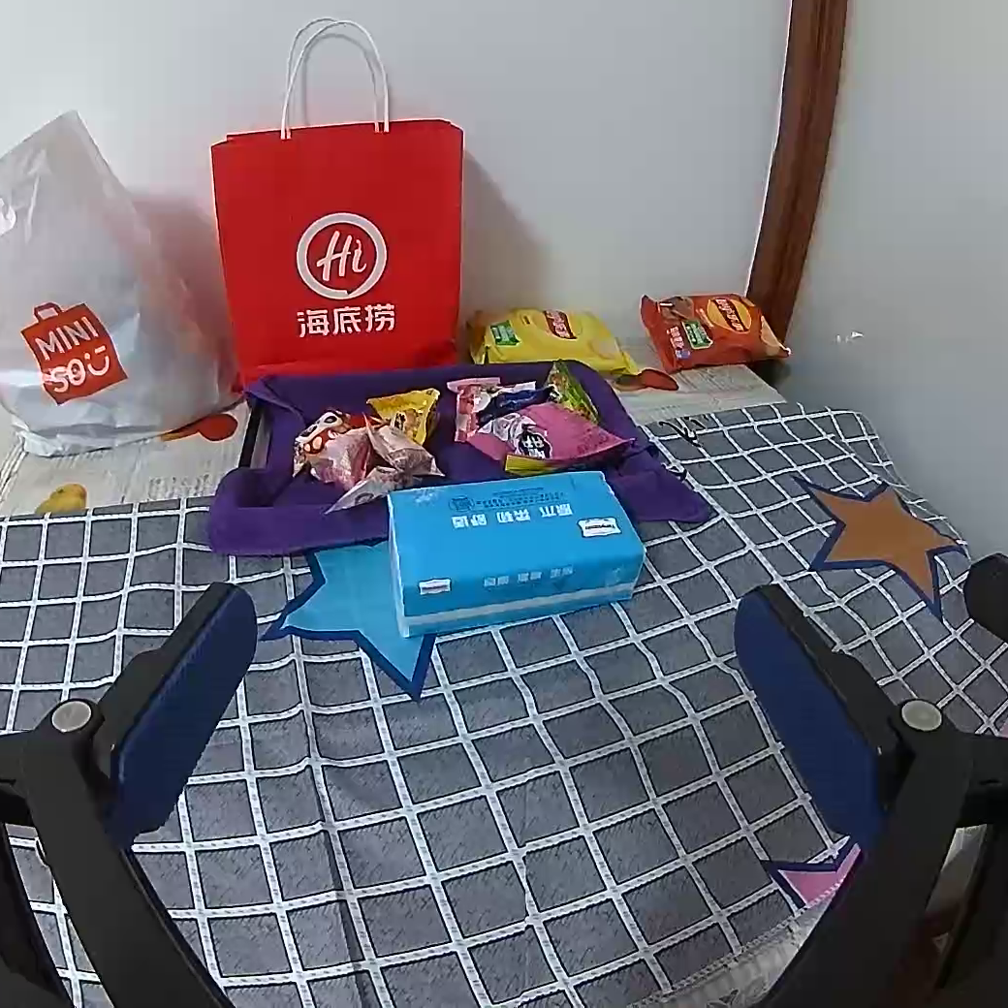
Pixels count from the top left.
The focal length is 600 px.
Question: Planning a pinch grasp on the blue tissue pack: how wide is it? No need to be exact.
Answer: 9 cm.

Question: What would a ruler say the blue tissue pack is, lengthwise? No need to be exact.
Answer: 15 cm.

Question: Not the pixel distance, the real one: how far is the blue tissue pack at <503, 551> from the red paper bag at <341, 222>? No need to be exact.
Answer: 33 cm.

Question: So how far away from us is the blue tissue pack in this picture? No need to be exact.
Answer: 36 cm.

